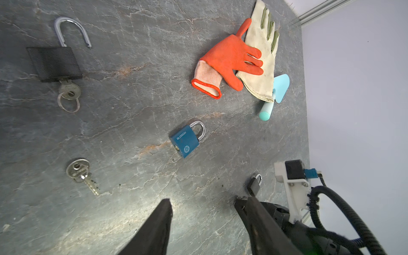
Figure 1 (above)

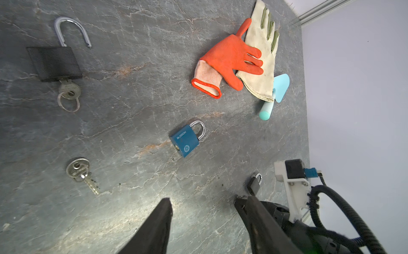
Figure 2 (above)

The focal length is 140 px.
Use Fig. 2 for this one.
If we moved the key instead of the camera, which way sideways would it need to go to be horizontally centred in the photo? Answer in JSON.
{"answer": "right"}
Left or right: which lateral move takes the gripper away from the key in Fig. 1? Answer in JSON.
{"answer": "right"}
